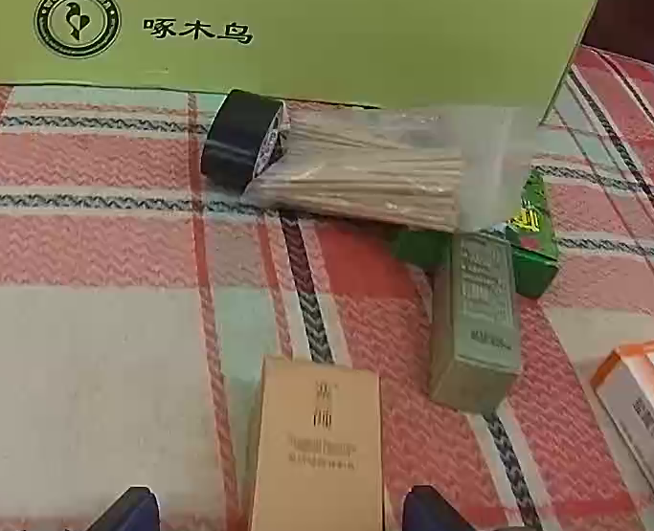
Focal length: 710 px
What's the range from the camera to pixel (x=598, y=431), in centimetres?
22.3 cm.
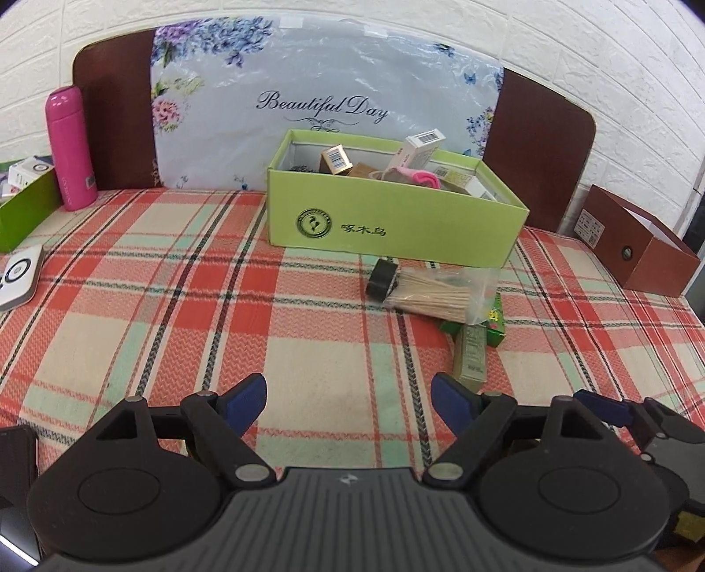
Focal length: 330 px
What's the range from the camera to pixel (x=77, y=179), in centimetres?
34.6 cm.
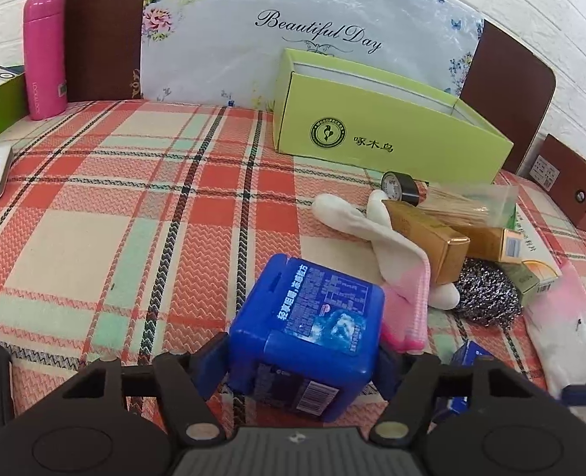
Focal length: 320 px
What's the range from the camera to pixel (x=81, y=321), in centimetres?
14.7 cm.
